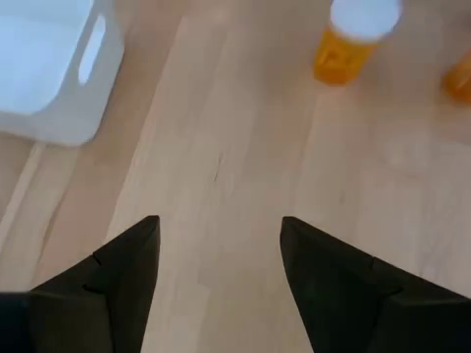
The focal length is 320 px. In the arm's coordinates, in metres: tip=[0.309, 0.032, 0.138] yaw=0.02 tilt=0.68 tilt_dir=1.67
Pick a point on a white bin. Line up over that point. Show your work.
White bin: pixel (1, 69)
Going straight down, the gripper lands at: (217, 266)
Error right in the picture: about -0.207 m
Error up in the picture: about 0.190 m
Picture right, in the arm's axes = (cos(yaw), sin(yaw)) = (cos(0.02), sin(0.02)) = (1.000, 0.020)
Picture up, in the arm's axes = (-sin(yaw), cos(yaw)) = (-0.020, 1.000)
Move = error right * picture right + error up * picture up = -0.207 * (1.000, 0.020) + 0.190 * (-0.020, 1.000) = (-0.211, 0.186) m
New position = tip + move = (0.309, 0.032) + (-0.211, 0.186) = (0.098, 0.218) m
Distance to move = sqrt((-0.211)^2 + 0.186^2) = 0.281 m
Lined up to begin with (within 0.02 m)? 0.281 >= 0.02, so no
